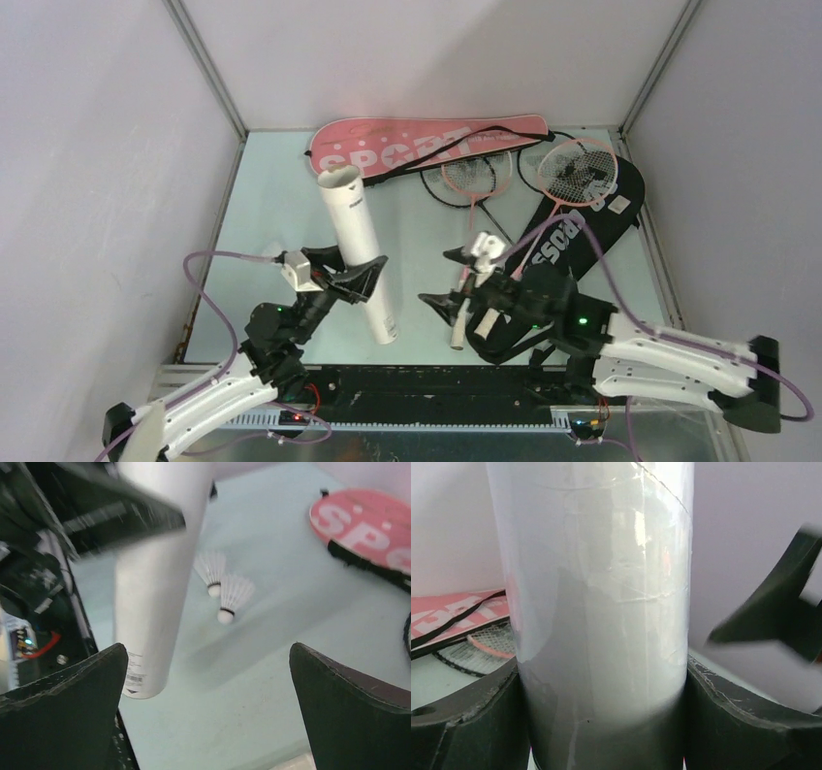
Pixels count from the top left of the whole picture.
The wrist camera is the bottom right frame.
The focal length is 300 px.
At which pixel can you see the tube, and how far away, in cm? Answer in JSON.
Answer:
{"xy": [595, 612], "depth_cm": 7.7}

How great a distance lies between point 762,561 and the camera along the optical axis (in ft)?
2.492

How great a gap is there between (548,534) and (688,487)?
0.130 feet

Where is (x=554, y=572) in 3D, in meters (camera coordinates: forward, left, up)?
(0.075, 0.015, 0.011)

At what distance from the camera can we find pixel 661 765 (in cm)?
9.9

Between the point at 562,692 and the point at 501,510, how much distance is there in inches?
2.05

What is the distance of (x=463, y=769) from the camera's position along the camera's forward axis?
65 mm

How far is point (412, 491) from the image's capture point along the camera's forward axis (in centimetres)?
55.5

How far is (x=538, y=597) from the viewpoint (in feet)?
0.260

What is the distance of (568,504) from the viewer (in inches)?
2.75

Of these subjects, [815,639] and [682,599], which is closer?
[682,599]

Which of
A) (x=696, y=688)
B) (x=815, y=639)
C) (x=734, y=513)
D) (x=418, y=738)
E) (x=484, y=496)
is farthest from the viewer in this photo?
(x=734, y=513)

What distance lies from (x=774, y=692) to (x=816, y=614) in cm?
64.2

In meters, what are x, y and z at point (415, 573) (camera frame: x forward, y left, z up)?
(0.626, 0.419, 0.089)

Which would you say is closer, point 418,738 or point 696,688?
point 418,738

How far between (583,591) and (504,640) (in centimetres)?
57.4

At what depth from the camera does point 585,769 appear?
0.300 feet

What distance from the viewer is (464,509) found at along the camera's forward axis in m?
0.637
